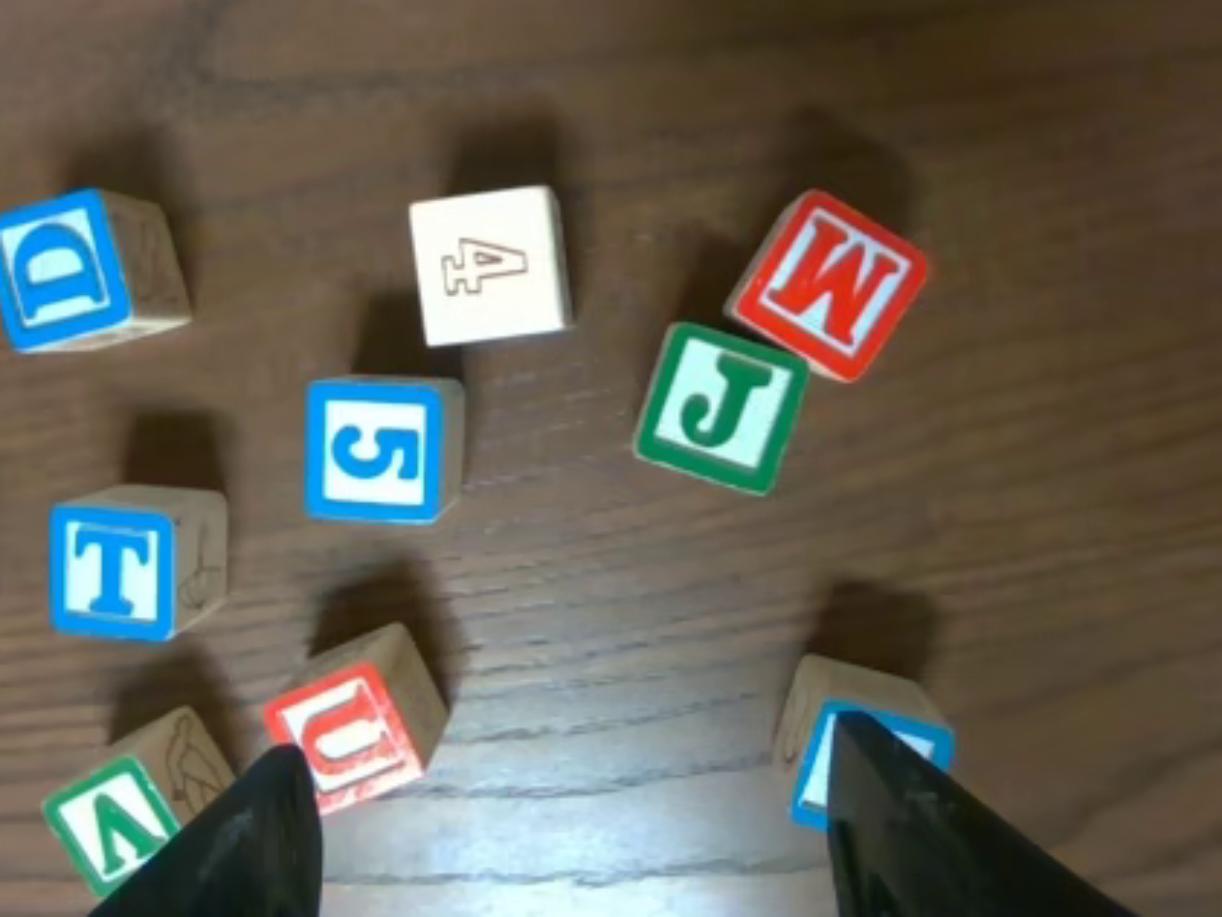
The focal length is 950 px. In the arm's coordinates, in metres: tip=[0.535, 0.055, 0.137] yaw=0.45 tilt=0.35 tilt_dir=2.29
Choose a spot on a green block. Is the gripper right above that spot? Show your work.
Green block: at (724, 399)
Going straight down, the gripper lands at: (602, 553)
Gap right in the picture ≈ 0.027 m
Gap up in the picture ≈ 0.039 m
Picture right, in the arm's axes = (cos(yaw), sin(yaw)) = (cos(0.45), sin(0.45)) = (0.900, 0.435)
Picture up, in the arm's axes = (-sin(yaw), cos(yaw)) = (-0.435, 0.900)
Move = gap right × picture right + gap up × picture up = 0.027 × (0.900, 0.435) + 0.039 × (-0.435, 0.900) = (0.007, 0.047) m
Goal = tip + move = (0.535, 0.055) + (0.007, 0.047) = (0.542, 0.102) m
Distance to move = √(0.007² + 0.047²) = 0.048 m
Lined up (within 0.02 m)? 0.048 ≥ 0.02, so no
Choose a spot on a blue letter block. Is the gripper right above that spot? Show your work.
Blue letter block: at (384, 465)
Going straight down, the gripper lands at: (602, 553)
Gap right in the picture ≈ -0.046 m
Gap up in the picture ≈ 0.024 m
Picture right, in the arm's axes = (cos(yaw), sin(yaw)) = (cos(0.45), sin(0.45)) = (0.900, 0.435)
Picture up, in the arm's axes = (-sin(yaw), cos(yaw)) = (-0.435, 0.900)
Move = gap right × picture right + gap up × picture up = -0.046 × (0.900, 0.435) + 0.024 × (-0.435, 0.900) = (-0.052, 0.002) m
Goal = tip + move = (0.535, 0.055) + (-0.052, 0.002) = (0.483, 0.057) m
Distance to move = √((-0.052)² + 0.002²) = 0.052 m
Lined up (within 0.02 m)? 0.052 ≥ 0.02, so no
